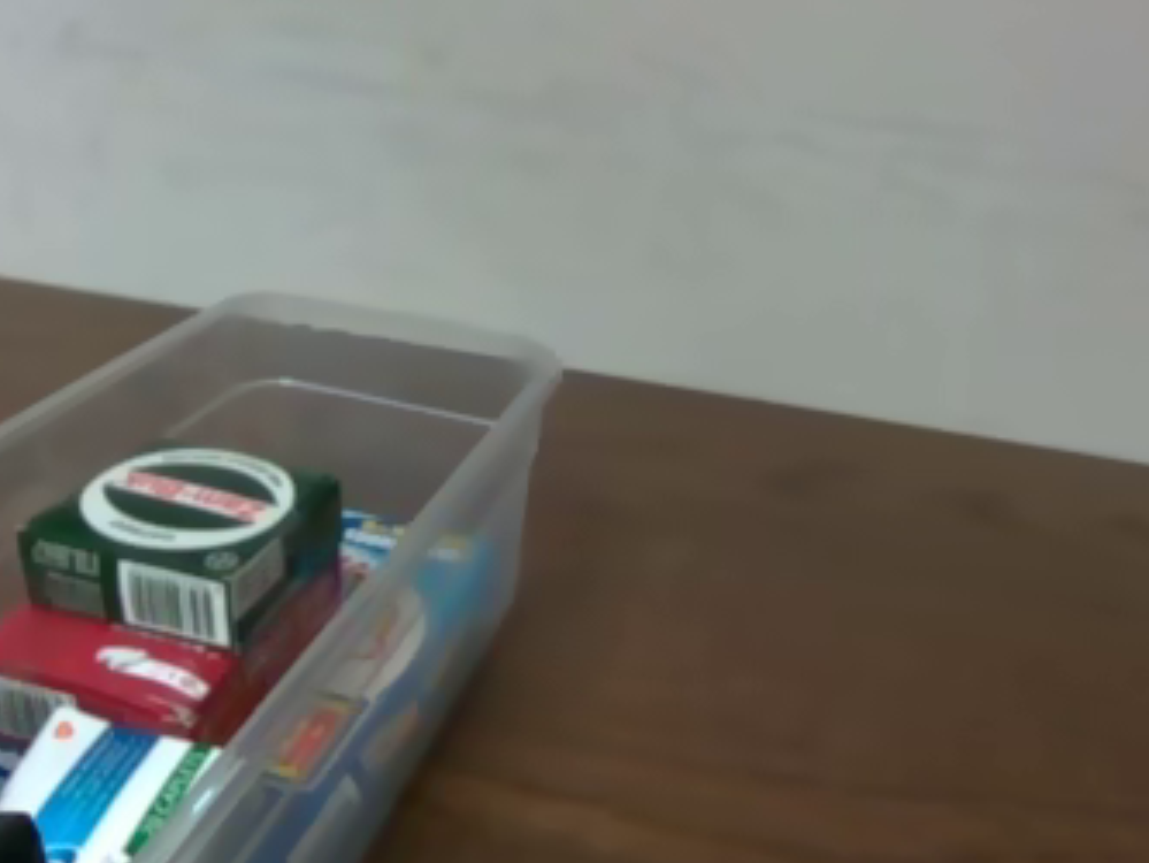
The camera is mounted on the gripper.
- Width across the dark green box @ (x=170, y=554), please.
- 7.0 cm
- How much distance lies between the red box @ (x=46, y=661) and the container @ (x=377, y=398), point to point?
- 16.1 cm
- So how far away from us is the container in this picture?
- 40.5 cm
